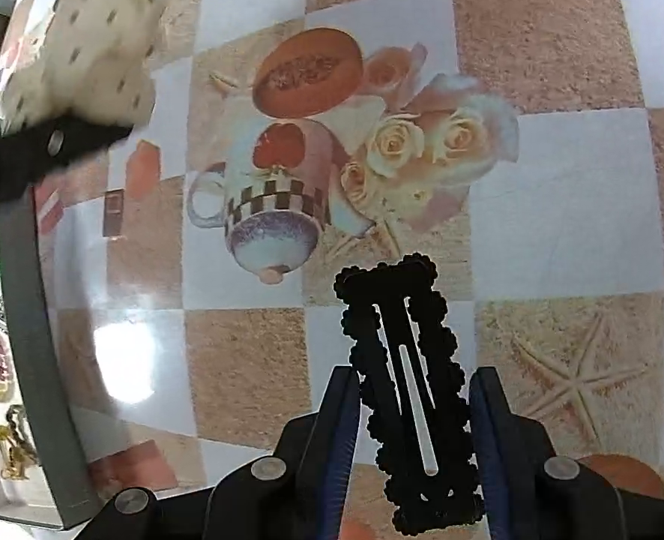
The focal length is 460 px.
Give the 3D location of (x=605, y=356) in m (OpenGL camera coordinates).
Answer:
(0.089, -0.029, -0.131)

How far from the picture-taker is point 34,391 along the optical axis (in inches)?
9.74

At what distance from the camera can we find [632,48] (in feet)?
0.411

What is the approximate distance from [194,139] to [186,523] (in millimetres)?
183

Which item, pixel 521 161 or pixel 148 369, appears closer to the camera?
pixel 521 161

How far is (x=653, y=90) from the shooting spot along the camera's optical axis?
0.403 feet

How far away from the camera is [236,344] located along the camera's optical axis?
0.650ft

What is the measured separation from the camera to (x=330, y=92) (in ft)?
0.588

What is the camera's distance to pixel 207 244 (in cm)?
20.6

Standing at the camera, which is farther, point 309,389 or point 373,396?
point 309,389

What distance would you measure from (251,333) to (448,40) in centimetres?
14.3

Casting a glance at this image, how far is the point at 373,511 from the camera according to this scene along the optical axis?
0.169 m

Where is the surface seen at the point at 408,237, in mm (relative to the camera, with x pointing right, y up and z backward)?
(27, 12, -163)

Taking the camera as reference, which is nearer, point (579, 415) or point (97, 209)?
point (579, 415)

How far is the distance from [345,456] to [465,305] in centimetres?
7.9

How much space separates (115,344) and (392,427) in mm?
186

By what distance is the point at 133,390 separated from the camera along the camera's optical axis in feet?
0.765
